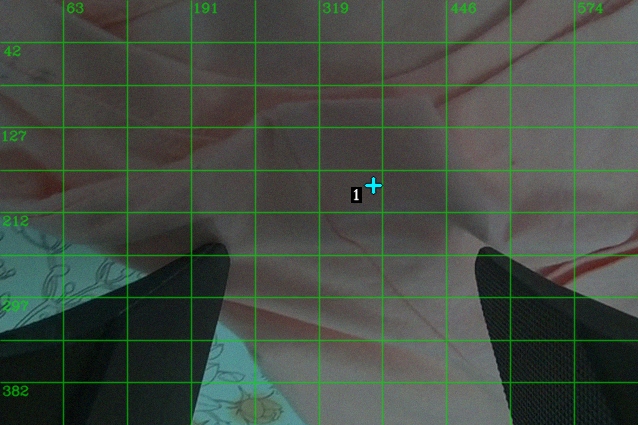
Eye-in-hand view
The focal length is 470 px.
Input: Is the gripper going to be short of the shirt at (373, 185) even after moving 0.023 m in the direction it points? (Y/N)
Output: N
